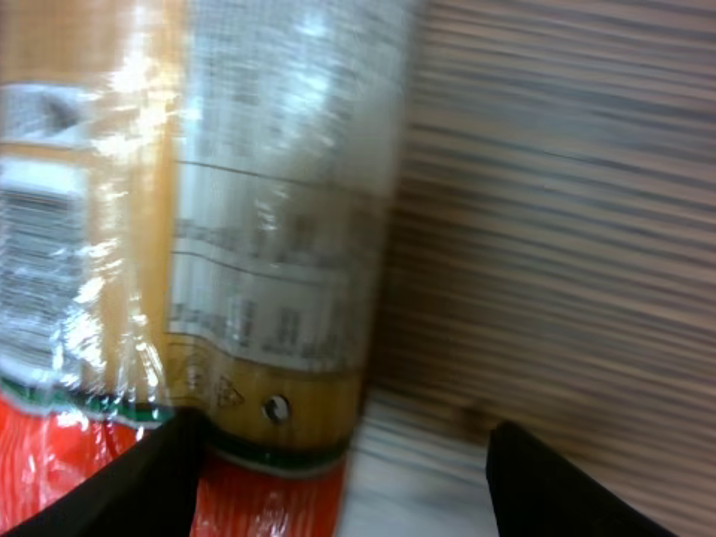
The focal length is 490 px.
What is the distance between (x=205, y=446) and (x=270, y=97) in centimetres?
6.8

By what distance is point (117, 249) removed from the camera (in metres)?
0.09

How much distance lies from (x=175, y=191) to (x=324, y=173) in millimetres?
28

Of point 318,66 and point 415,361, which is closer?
point 318,66

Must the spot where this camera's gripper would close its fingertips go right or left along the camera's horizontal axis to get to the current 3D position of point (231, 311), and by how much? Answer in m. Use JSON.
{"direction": "left", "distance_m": 0.022}

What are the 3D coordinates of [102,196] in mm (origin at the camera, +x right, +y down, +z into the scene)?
(-50, -14, 93)

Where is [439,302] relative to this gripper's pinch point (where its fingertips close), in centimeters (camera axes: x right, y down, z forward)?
(2.0, -2.7, 1.4)

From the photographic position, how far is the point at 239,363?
0.09 metres

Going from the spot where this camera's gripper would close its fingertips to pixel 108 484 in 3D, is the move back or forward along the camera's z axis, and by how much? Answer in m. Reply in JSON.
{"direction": "back", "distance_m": 0.029}

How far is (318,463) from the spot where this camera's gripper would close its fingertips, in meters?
0.008

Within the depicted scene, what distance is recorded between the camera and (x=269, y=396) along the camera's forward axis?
3.59 inches

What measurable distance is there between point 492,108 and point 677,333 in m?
0.06

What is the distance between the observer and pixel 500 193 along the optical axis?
105 millimetres

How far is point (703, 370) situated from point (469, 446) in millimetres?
52

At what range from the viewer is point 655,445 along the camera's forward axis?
10.5 centimetres

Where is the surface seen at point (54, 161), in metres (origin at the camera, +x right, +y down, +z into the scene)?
(-0.060, -0.021, 0.094)

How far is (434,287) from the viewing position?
10.8cm

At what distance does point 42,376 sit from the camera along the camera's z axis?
97 mm

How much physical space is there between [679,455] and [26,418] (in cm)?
13.8

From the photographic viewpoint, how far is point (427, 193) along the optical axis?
0.350ft

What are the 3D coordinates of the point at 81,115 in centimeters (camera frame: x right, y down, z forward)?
(-5.4, -3.0, 9.2)

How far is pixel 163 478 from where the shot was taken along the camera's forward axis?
7.6 cm

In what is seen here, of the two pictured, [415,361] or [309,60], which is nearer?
[309,60]
